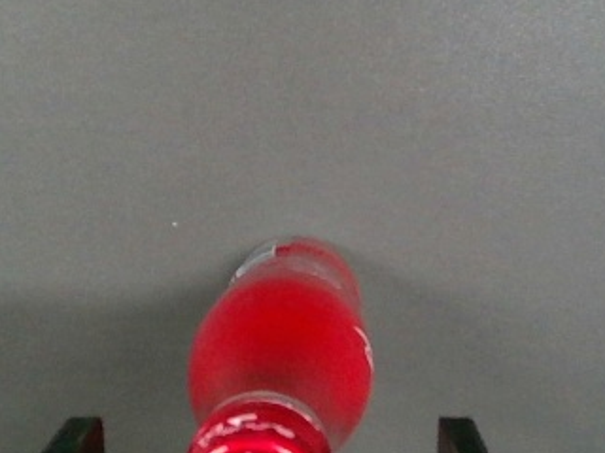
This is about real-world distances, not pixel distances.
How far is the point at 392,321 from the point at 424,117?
0.088 metres

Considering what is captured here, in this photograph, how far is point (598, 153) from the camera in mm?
307

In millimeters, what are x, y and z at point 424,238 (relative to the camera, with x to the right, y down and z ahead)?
(52, 5, 310)

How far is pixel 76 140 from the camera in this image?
0.306 m

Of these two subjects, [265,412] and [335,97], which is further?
[335,97]

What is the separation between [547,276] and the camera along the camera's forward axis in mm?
312

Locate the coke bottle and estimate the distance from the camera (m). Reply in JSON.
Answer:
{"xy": [275, 401], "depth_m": 0.131}

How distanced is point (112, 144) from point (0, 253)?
67 millimetres

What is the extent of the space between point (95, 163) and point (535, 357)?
20.6cm

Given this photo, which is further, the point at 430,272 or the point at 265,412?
the point at 430,272

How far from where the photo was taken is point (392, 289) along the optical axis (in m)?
0.313

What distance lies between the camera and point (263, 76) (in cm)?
30.3

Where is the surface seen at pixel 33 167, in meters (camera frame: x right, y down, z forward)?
(-0.114, -0.025, 0.307)

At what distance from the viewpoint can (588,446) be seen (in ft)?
1.051

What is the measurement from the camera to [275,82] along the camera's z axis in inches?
11.94

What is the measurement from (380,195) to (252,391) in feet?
0.595

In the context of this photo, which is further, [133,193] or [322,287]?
[133,193]

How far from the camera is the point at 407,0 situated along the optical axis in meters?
0.300
